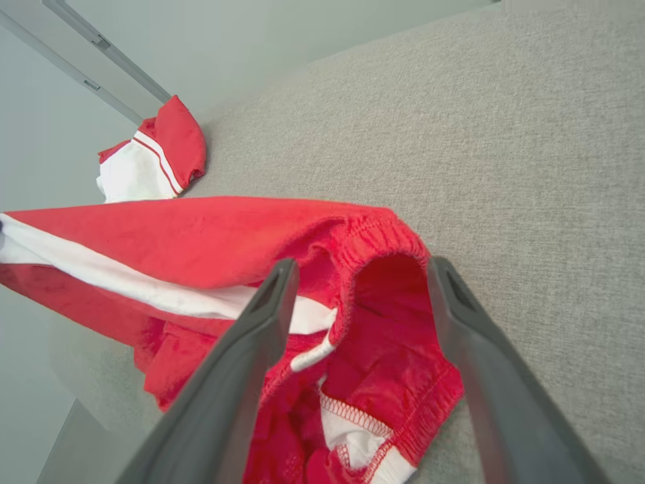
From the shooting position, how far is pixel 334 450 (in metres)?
0.145

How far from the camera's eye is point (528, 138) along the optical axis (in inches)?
7.15

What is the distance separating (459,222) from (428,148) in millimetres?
66

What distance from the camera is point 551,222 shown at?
15.2 centimetres

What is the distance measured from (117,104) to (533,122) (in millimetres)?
1049

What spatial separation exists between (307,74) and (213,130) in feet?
0.476

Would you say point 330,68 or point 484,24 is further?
point 330,68

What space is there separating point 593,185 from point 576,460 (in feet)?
0.493

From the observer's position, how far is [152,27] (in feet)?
2.671

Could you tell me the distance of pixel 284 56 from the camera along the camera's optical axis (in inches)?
30.04

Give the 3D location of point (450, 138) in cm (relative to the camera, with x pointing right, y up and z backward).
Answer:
(8.4, 6.8, -21.4)

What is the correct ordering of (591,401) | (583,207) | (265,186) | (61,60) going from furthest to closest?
(61,60) → (265,186) → (583,207) → (591,401)

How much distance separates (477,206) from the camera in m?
0.178

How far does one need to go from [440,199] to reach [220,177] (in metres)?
0.254

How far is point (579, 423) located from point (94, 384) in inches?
16.45

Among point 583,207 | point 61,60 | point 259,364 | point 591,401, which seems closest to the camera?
point 259,364

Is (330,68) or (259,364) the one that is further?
(330,68)

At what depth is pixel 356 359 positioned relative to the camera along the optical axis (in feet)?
0.532

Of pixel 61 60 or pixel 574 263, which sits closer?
pixel 574 263

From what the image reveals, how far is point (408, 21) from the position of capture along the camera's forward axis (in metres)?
0.590

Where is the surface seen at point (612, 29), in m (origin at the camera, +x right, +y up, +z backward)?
(0.177, 0.131, -0.188)

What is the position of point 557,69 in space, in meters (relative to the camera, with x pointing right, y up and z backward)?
(0.144, 0.107, -0.194)

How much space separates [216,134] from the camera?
1.434 feet
